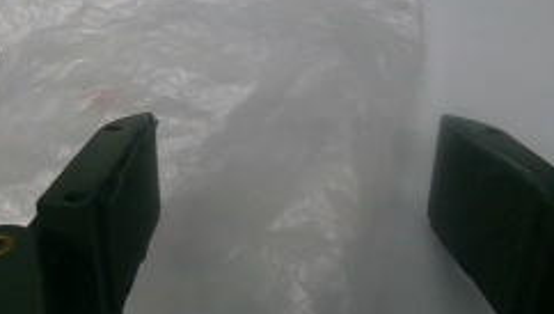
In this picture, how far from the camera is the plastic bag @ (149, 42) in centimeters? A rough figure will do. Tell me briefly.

14 centimetres or so.

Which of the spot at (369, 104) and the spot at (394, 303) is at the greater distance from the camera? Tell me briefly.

Looks like the spot at (369, 104).

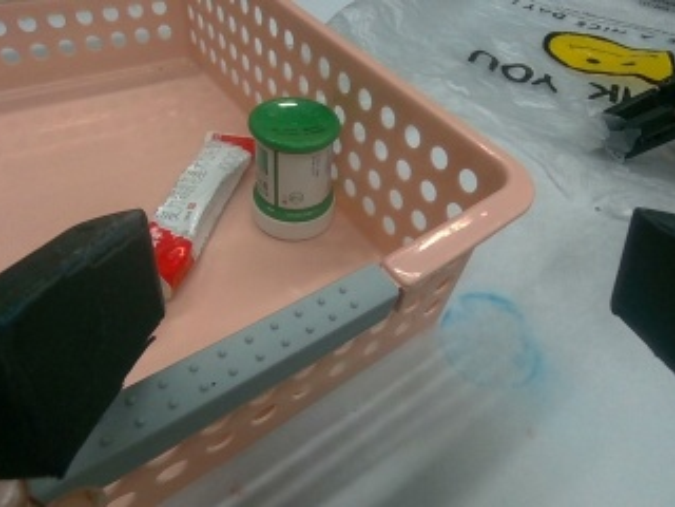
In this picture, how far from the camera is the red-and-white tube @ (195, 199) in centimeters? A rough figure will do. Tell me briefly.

22 centimetres or so.

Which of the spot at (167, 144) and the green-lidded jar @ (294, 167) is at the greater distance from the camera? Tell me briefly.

Looks like the spot at (167, 144).

